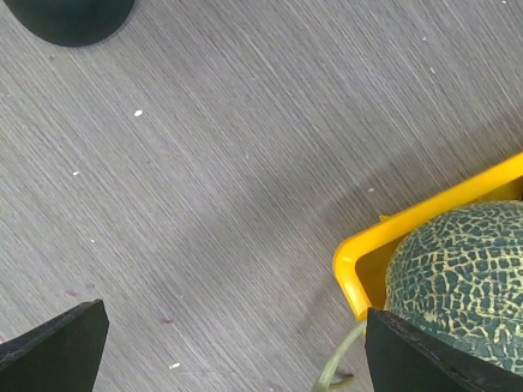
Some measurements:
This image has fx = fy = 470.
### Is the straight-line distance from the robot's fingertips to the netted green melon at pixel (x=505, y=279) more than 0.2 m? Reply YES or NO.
NO

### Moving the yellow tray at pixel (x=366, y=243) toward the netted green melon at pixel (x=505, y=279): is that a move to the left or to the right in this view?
right

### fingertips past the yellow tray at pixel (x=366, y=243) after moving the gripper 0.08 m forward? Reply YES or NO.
NO

